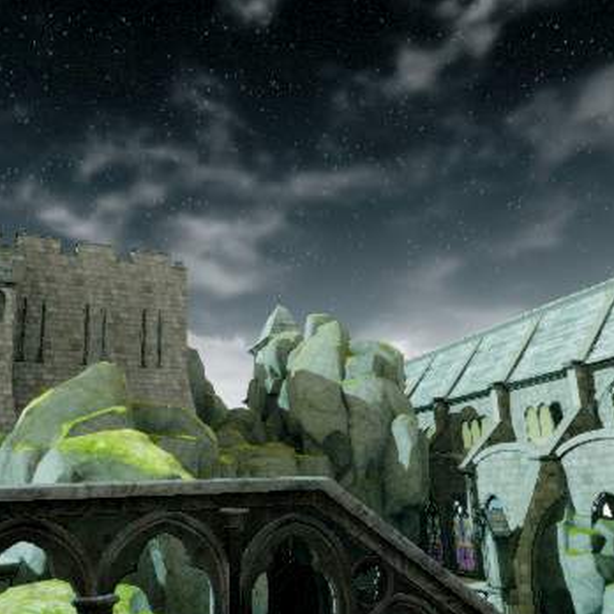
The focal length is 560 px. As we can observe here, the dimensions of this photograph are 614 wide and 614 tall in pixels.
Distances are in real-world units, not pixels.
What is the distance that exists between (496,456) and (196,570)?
2460cm

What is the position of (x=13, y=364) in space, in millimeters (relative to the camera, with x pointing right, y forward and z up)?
(-15772, 29769, -3215)

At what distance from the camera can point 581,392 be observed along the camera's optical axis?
30.9 meters

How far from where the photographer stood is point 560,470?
28257mm

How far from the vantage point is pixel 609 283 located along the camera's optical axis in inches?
1415

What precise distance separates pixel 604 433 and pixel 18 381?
2946 centimetres

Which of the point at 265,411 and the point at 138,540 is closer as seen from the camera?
the point at 138,540

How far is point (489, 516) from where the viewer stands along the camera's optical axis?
84.9ft

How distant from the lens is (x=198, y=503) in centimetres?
382

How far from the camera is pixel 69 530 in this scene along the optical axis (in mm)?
3453

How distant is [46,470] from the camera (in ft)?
41.6

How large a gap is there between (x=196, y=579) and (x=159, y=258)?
1037 inches

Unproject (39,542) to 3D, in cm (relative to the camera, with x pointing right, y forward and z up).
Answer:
(-167, 338, -148)

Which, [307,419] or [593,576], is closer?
[593,576]

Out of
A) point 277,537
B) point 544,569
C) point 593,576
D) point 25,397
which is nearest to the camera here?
point 277,537

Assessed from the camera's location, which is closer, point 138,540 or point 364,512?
point 138,540

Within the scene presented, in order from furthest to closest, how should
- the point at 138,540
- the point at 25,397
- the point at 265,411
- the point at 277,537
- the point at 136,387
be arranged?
the point at 265,411
the point at 136,387
the point at 25,397
the point at 277,537
the point at 138,540

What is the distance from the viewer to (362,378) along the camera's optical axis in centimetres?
3641

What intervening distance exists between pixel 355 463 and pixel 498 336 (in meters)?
16.6

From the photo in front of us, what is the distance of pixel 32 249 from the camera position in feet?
106

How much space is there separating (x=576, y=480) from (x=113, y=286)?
2723 cm

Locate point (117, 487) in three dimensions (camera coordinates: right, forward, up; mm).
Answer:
(-1226, 3532, -1182)

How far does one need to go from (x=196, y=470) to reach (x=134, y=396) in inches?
480
